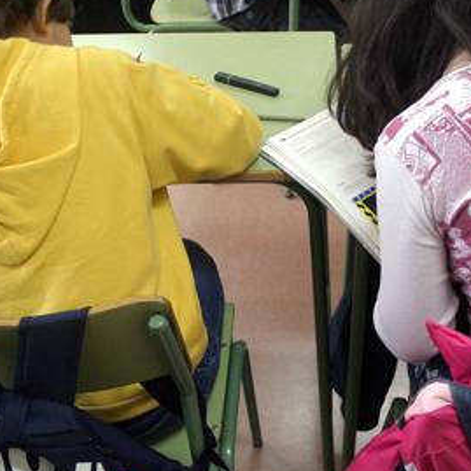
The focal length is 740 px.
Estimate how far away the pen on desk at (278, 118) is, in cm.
130.3
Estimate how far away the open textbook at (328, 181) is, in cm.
116.3
